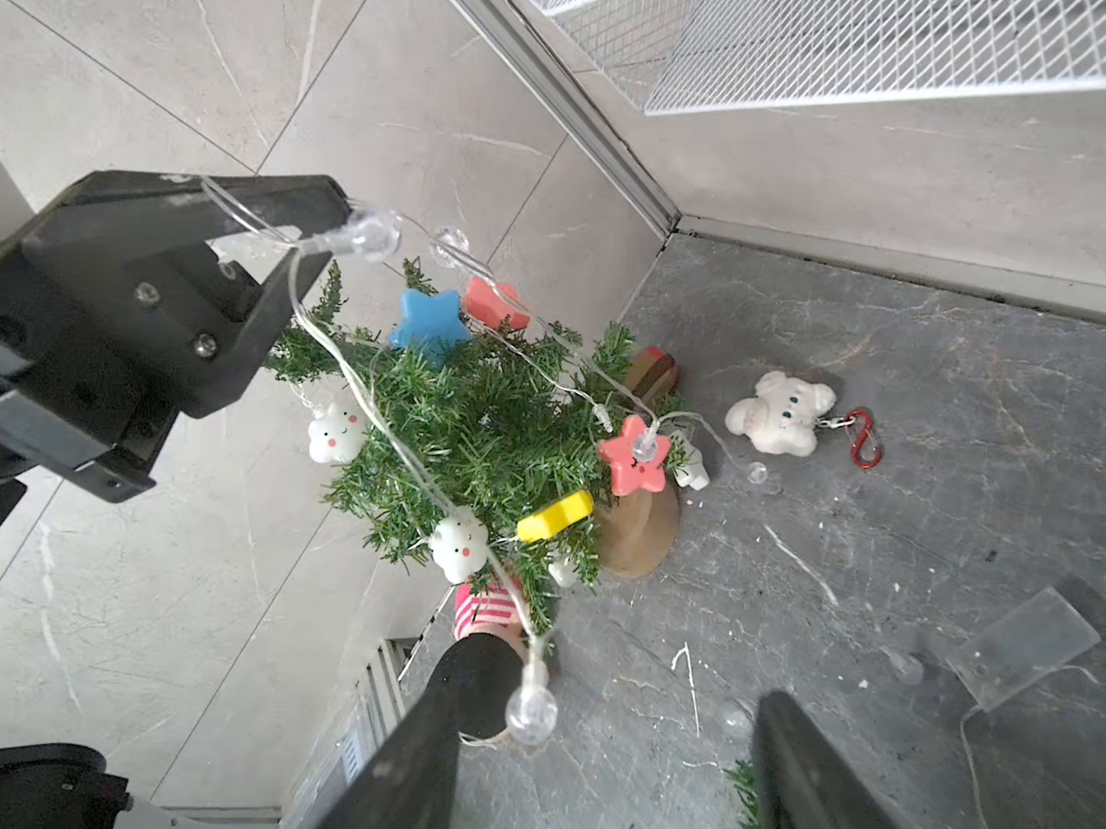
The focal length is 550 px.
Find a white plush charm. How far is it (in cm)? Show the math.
Pixel: (774, 415)
Endpoints: (761, 451), (794, 378)
Size in pixels = √((794 − 761)² + (451 − 378)²) = 80 px
True size ≈ 7.0 cm
Distance from the camera = focal length × true size ÷ size in pixels = 550 × 7.0 ÷ 80 = 48.1 cm
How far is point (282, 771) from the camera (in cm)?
80.5
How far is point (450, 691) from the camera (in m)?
0.541
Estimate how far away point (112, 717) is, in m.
0.662
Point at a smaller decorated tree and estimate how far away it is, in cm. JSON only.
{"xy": [505, 433], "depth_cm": 40.3}
